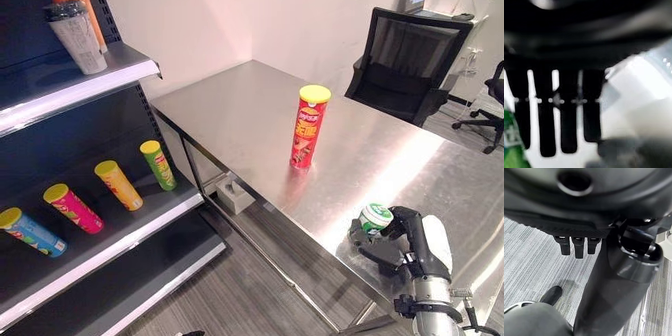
Q: Please tell me the depth of the point at (x=617, y=134) as seen from the camera. Reply in plain English.
A: The point at (x=617, y=134) sits about 214 millimetres away.
Q: Please tell me the depth of the point at (x=508, y=64) as seen from the camera. Reply in plain English.
A: The point at (x=508, y=64) sits about 74 millimetres away.
Q: Please tell me the depth of the point at (x=631, y=22) as seen from the camera. Reply in plain English.
A: The point at (x=631, y=22) sits about 55 millimetres away.
Q: Please tell me the depth of the point at (x=578, y=162) as seen from the camera. Reply in plain English.
A: The point at (x=578, y=162) sits about 195 millimetres away.
Q: Please tell me the depth of the point at (x=665, y=159) as seen from the camera. Reply in plain English.
A: The point at (x=665, y=159) sits about 173 millimetres away.
